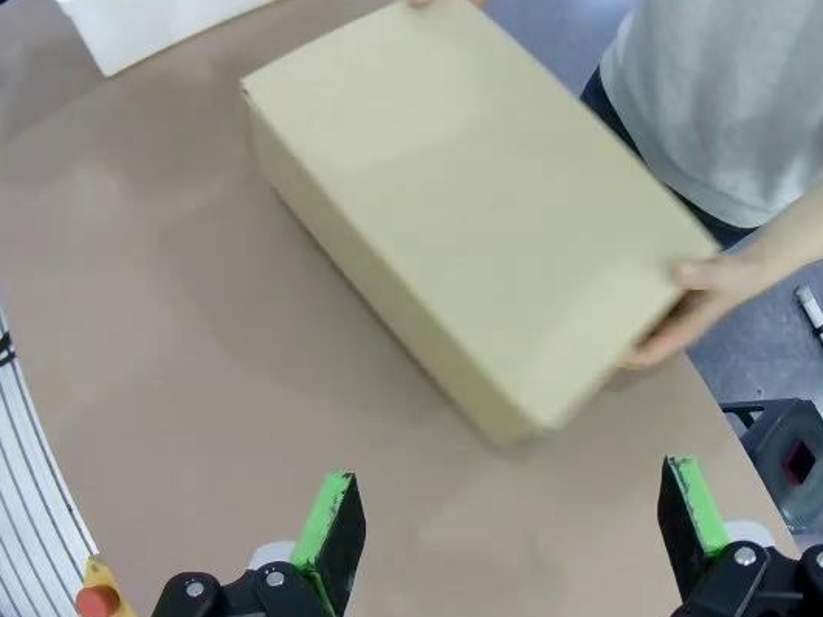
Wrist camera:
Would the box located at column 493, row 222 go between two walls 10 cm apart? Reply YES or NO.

NO.

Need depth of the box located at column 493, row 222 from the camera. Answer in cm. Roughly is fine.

Roughly 40 cm.

